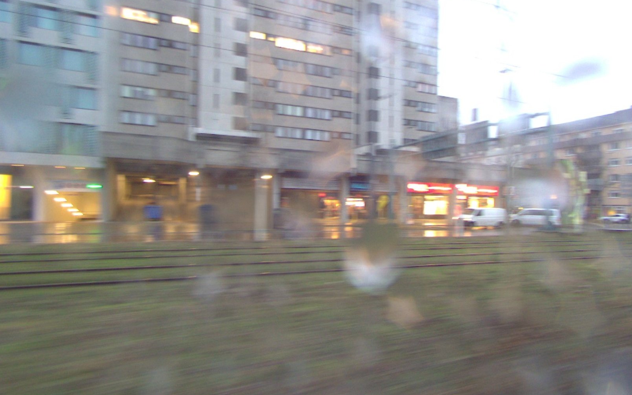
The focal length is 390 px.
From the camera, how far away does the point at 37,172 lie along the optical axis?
30735 mm

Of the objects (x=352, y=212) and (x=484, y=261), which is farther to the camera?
(x=352, y=212)

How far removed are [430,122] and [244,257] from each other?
5558 centimetres

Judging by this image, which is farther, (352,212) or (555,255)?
(352,212)

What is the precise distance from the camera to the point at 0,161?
2927 centimetres

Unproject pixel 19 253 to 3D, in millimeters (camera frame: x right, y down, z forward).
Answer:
(-6937, 1268, 8936)

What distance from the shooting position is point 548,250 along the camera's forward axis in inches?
476

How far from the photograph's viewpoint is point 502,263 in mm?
4570

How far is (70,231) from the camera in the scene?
3187 cm

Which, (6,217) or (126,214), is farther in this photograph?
(126,214)

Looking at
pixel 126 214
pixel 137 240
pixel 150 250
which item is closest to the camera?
pixel 150 250

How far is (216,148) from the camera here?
109 feet

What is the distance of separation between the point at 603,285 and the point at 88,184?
3549 centimetres

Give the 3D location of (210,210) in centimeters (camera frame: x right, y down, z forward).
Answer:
(-762, 90, 2790)

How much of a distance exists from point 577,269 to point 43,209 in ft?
121

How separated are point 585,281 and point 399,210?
116 feet

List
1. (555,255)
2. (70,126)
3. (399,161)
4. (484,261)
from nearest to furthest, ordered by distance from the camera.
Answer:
(484,261)
(555,255)
(70,126)
(399,161)

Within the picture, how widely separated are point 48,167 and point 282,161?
19156 millimetres

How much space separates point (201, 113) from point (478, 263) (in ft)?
128

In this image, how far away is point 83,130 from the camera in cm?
3031

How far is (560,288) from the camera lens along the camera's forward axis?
265 inches

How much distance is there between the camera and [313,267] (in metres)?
7.91

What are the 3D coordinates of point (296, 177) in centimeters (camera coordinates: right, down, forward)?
(-193, -184, 3794)
